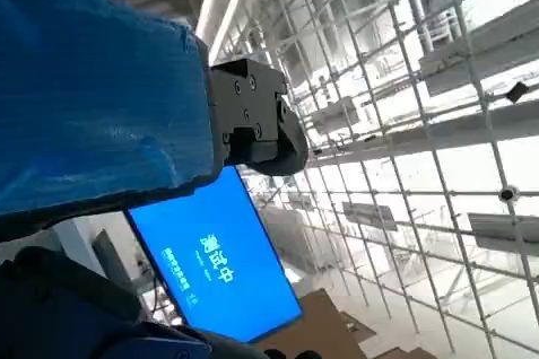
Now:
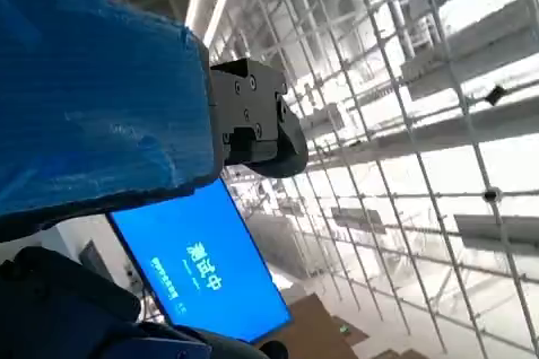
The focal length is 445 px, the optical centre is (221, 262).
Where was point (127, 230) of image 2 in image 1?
[140, 221]
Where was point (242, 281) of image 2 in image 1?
[254, 274]
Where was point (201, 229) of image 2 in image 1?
[214, 221]
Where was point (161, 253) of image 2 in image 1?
[173, 244]
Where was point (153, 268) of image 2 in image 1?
[165, 258]
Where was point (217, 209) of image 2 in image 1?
[231, 201]
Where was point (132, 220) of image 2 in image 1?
[146, 212]
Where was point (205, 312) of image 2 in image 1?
[215, 304]
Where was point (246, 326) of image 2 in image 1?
[257, 321]
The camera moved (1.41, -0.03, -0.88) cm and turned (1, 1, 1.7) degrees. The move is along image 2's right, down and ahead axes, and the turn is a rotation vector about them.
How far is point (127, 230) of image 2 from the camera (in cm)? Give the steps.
In image 1: (140, 221)
Lens distortion: small
With the camera's turn undone = (140, 221) rotated by (-1, -1, -1.7) degrees = (131, 231)
Disparity in x = 131 − 127 = 4 px, too small to triangulate
Depth ≈ 129.8 cm
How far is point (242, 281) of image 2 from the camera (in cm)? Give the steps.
In image 1: (254, 274)
Lens distortion: small
With the camera's turn undone = (254, 274) rotated by (-1, -1, -1.7) degrees = (247, 281)
Disparity in x = 247 − 242 = 5 px, too small to triangulate
Depth ≈ 139.1 cm
